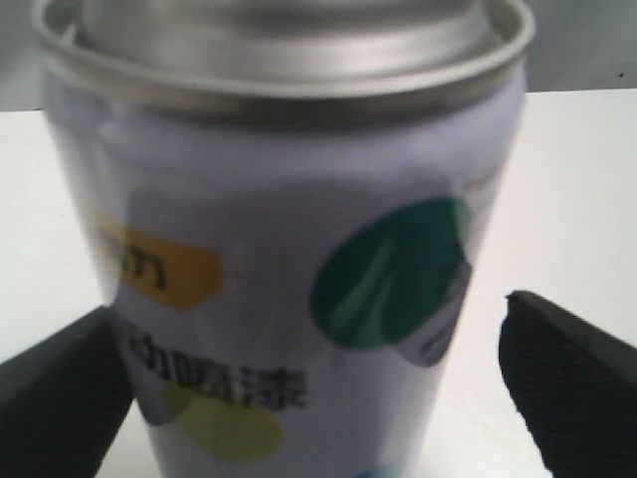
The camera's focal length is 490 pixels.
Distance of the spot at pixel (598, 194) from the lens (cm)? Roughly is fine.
26 centimetres
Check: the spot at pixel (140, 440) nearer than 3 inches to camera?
no
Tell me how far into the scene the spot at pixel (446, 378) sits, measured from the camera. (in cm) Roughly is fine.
17 centimetres
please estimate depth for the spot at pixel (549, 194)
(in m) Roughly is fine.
0.26 metres
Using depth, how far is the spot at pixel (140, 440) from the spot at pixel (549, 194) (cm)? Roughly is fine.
22 centimetres
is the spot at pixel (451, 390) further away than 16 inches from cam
no
